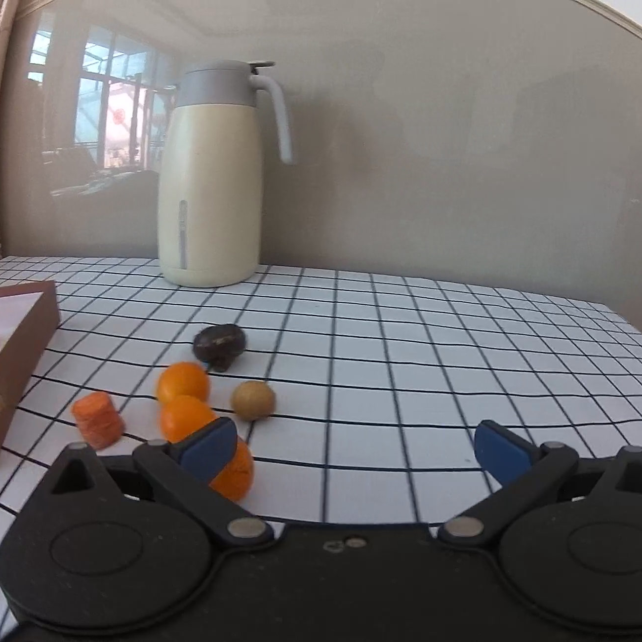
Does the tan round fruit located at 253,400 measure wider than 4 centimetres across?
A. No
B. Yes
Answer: A. No
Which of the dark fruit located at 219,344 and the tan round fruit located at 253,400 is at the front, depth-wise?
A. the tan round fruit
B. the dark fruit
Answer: A. the tan round fruit
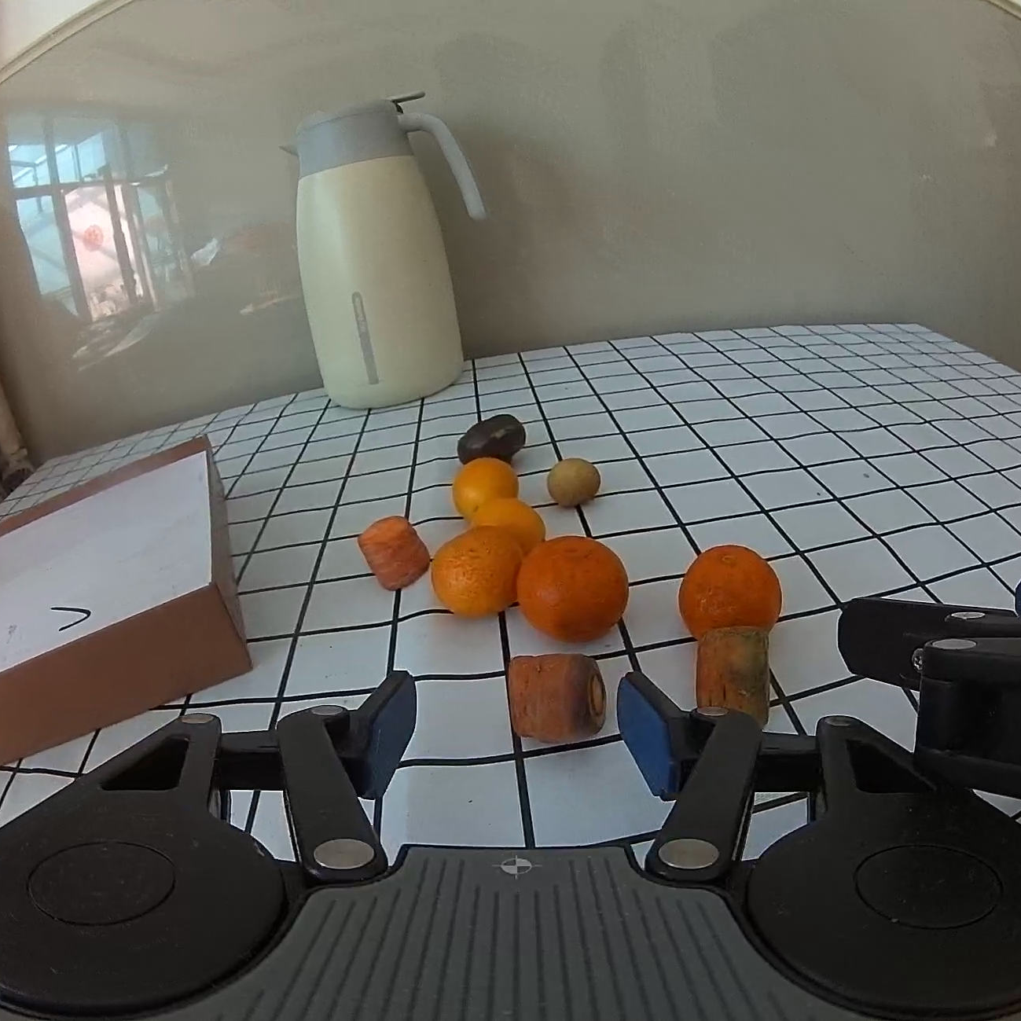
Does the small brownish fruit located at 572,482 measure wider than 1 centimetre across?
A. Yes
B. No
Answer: A. Yes
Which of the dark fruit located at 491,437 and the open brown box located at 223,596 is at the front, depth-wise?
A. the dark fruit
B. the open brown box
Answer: B. the open brown box
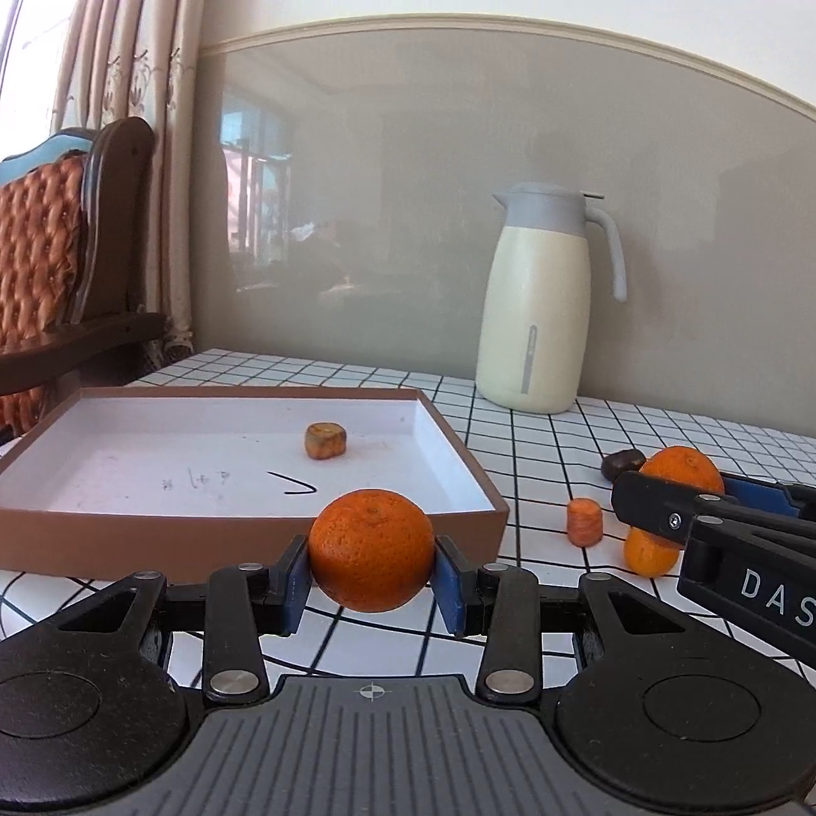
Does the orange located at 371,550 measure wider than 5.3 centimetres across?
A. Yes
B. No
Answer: B. No
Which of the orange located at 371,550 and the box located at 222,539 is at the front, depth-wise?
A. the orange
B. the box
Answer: A. the orange
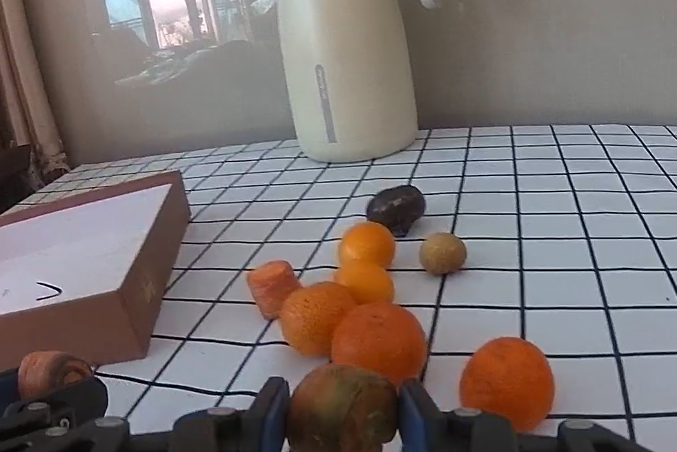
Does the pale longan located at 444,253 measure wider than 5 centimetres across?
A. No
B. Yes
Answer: A. No
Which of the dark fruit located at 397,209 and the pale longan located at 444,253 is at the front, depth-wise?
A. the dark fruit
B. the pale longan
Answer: B. the pale longan
